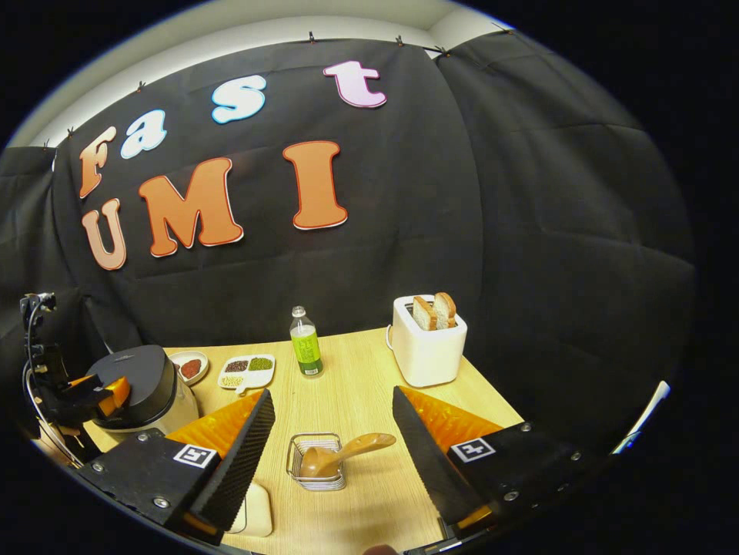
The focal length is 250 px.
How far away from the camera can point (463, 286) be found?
83.0 centimetres

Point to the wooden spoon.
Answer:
(345, 453)

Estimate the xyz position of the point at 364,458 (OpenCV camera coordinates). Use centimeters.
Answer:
(0.8, 31.1, 28.1)

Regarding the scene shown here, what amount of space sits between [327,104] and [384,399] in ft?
2.91

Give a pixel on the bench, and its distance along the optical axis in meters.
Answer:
[363, 385], 0.480 meters

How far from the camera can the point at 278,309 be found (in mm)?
729

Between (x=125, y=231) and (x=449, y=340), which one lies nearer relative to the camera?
(x=449, y=340)

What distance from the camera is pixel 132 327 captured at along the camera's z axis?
625mm

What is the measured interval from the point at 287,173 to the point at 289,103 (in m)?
0.27

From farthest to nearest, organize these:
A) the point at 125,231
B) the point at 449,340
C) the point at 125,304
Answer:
the point at 125,304 > the point at 125,231 > the point at 449,340

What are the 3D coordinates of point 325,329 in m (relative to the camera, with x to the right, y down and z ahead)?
(-0.142, 0.194, 0.780)

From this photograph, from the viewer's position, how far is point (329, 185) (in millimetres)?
648

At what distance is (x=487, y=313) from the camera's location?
798 mm

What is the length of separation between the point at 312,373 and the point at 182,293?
0.55 m

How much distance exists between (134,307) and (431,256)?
3.656ft

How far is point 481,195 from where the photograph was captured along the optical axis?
2.420ft

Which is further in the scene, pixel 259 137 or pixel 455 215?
pixel 455 215

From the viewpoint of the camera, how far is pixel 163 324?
25.90 inches

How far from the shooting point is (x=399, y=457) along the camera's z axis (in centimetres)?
27.8

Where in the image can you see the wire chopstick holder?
(315, 467)
